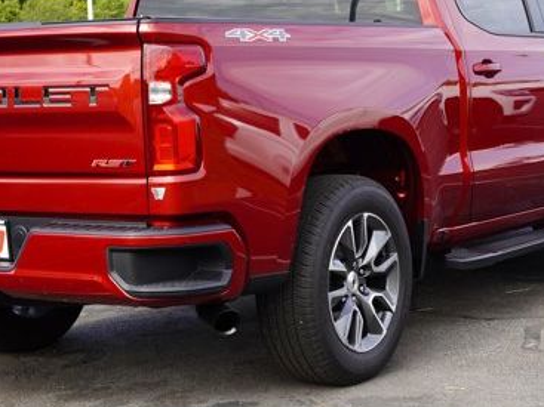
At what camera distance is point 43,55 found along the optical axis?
14.8 ft

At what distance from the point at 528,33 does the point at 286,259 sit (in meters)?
2.26

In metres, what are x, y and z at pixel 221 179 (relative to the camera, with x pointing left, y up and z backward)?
(0.17, 0.08, -4.48)

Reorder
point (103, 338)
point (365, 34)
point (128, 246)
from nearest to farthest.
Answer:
point (128, 246) → point (365, 34) → point (103, 338)

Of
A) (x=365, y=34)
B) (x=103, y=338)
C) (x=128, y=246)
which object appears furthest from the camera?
(x=103, y=338)

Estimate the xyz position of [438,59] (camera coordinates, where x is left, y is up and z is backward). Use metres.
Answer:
(-0.70, 0.61, -5.60)

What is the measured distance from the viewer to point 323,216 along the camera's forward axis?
4.88m

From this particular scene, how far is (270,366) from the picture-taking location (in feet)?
18.1

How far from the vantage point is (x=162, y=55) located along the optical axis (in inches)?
171

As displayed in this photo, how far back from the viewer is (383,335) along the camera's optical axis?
5.25m

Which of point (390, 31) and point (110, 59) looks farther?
point (390, 31)

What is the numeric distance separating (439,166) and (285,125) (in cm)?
112

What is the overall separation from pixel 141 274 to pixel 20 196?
0.57 metres

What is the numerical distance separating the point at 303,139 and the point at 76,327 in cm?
224

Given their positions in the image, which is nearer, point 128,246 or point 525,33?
point 128,246

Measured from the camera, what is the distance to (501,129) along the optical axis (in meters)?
6.01

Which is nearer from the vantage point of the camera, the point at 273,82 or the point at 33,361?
the point at 273,82

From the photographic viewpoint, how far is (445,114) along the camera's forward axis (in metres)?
5.61

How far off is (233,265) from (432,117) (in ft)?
4.54

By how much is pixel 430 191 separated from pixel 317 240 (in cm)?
89

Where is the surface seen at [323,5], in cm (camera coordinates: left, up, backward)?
(-24, 90, -603)

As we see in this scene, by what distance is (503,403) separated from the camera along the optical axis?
15.6 feet

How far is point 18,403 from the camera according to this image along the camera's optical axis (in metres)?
5.13
